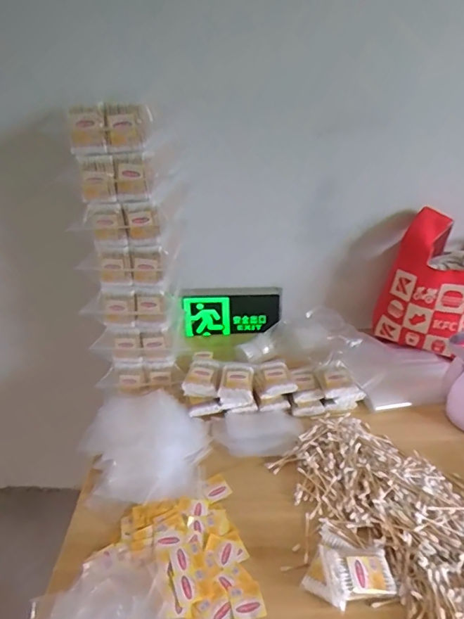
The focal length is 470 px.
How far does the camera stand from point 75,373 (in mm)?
1086

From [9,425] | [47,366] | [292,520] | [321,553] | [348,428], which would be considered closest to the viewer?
[321,553]

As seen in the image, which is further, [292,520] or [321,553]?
[292,520]

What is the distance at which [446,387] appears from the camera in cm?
79.0

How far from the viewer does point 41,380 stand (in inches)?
43.26

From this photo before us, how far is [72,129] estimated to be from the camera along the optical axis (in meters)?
0.655

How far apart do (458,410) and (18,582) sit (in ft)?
3.380

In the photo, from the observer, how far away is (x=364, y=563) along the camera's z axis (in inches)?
21.89

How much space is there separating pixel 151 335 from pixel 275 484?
0.318 metres

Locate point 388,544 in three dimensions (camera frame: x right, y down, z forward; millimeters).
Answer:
(197, 295, 595)

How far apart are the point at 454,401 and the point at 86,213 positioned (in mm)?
654

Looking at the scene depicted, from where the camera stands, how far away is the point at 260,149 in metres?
0.914

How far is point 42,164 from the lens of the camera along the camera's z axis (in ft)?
2.379

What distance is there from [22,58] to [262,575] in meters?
0.614

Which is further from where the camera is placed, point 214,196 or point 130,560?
point 214,196

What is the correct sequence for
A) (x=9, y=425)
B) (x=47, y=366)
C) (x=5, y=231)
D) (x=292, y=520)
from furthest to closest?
1. (x=9, y=425)
2. (x=47, y=366)
3. (x=5, y=231)
4. (x=292, y=520)

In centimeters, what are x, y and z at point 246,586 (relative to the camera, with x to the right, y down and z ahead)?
(1.7, 33.4, 57.1)

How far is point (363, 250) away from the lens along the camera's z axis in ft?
3.174

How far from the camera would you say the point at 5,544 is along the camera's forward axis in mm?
1175

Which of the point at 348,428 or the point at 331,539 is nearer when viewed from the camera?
the point at 331,539

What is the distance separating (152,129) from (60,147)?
0.136m

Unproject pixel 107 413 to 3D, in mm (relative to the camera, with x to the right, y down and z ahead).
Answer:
(-212, 177, 801)

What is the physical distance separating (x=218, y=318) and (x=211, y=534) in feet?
1.535
